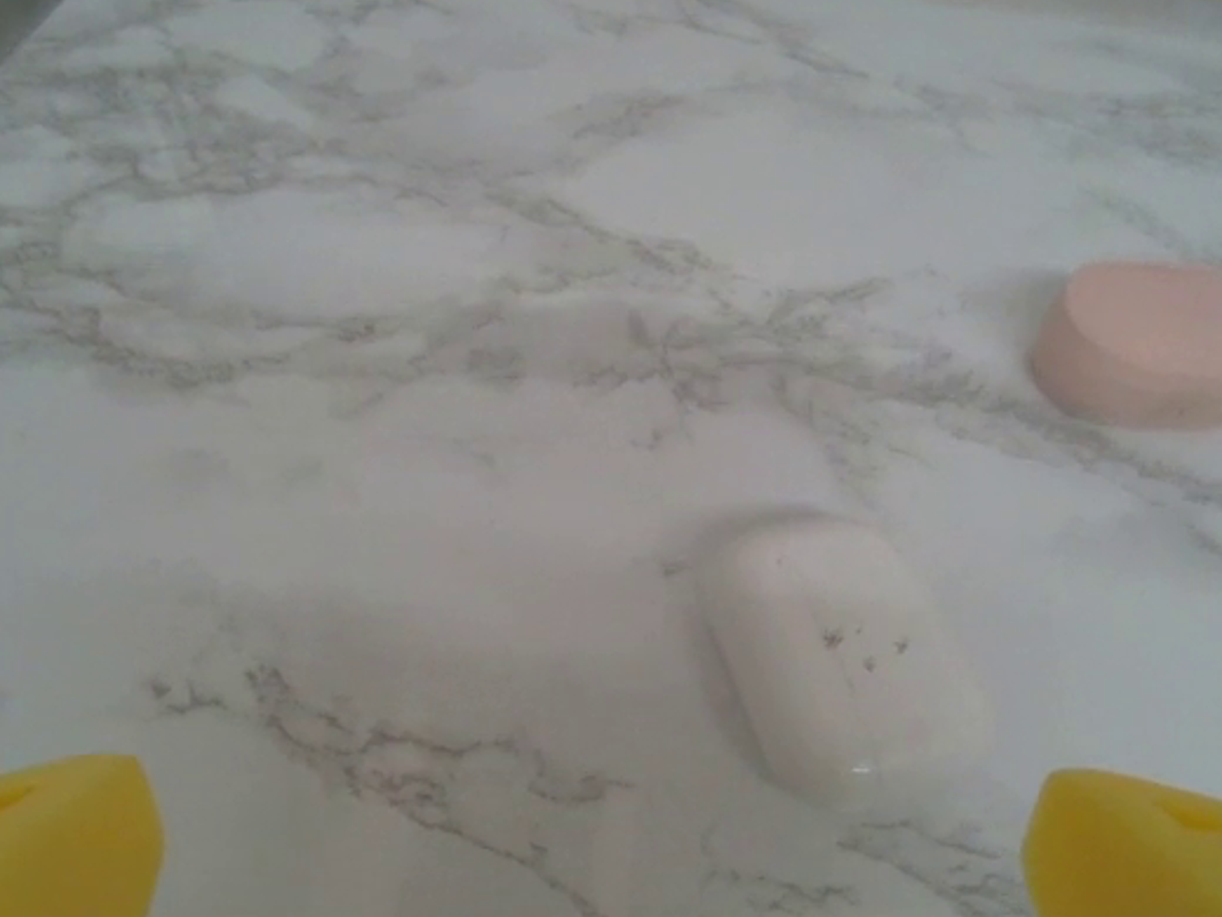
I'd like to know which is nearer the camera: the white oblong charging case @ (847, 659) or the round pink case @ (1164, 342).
The white oblong charging case is nearer the lens.
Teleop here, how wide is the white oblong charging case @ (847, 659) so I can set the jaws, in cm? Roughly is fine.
roughly 4 centimetres
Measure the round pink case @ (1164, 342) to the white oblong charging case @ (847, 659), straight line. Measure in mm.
Approximately 124 millimetres.
